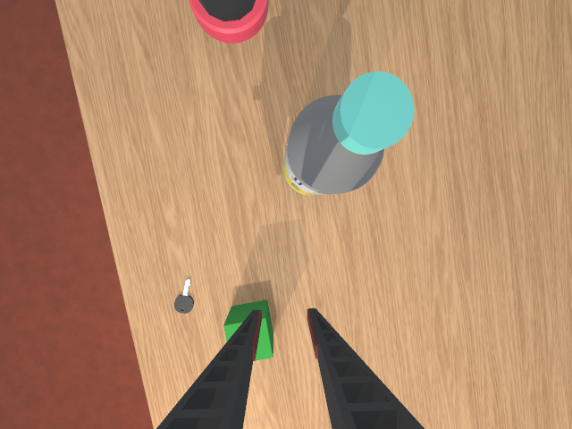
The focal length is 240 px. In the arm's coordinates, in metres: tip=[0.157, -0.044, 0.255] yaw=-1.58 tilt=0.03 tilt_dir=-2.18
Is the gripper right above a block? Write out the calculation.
Block: at (264, 336)
Where the gripper would land: (280, 251)
Gap right in the image ~ -0.020 m
Gap up in the image ~ -0.085 m
Image right, in the arm's axes = (cos(yaw), sin(yaw)) = (cos(-1.58), sin(-1.58)) = (-0.009, -1.000)
Image up, in the arm's axes = (-sin(yaw), cos(yaw)) = (1.000, -0.009)
Move = gap right * image right + gap up * image up = -0.020 * (-0.009, -1.000) + (-0.085) * (1.000, -0.009) = (-0.085, 0.021) m
Goal = tip + move = (0.157, -0.044) + (-0.085, 0.021) = (0.072, -0.023) m
Distance to move = sqrt((-0.085)**2 + 0.021**2) = 0.088 m
Lined up (within 0.02 m)? 0.088 >= 0.02, so no
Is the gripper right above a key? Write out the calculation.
Key: at (184, 300)
Where the gripper would land: (280, 251)
Gap right in the image ~ -0.125 m
Gap up in the image ~ -0.059 m
Image right, in the arm's axes = (cos(yaw), sin(yaw)) = (cos(-1.58), sin(-1.58)) = (-0.009, -1.000)
Image up, in the arm's axes = (-sin(yaw), cos(yaw)) = (1.000, -0.009)
Move = gap right * image right + gap up * image up = -0.125 * (-0.009, -1.000) + (-0.059) * (1.000, -0.009) = (-0.058, 0.126) m
Goal = tip + move = (0.157, -0.044) + (-0.058, 0.126) = (0.099, 0.082) m
Distance to move = sqrt((-0.058)**2 + 0.126**2) = 0.139 m
Lined up (within 0.02 m)? 0.139 >= 0.02, so no
